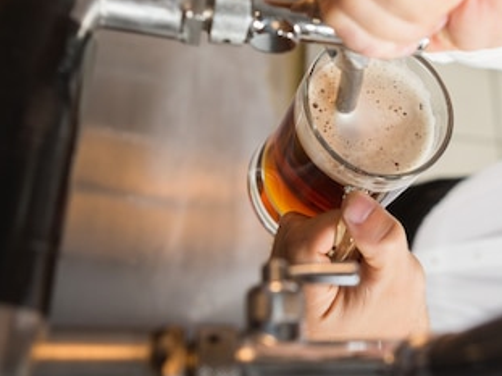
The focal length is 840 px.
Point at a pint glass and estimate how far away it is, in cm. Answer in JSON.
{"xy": [351, 137], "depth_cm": 59.4}
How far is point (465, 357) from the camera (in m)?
0.344
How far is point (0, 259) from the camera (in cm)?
35.5
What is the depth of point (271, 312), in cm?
38.2
